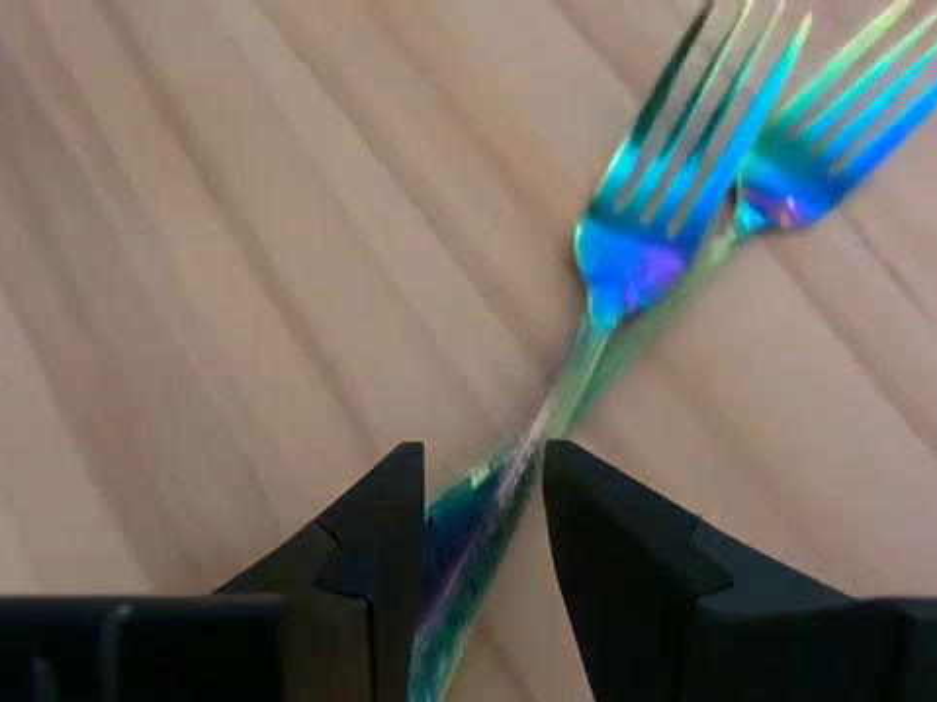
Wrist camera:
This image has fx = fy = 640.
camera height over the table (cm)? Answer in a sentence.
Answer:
The camera is 13.0 centimetres above the table.
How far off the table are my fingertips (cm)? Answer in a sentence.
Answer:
To bring its tips level with the table, the hand must descend 1.9 centimetres.
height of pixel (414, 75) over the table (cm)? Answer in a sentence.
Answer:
Measured up from the table, pixel (414, 75) is at 0.0 centimetres.
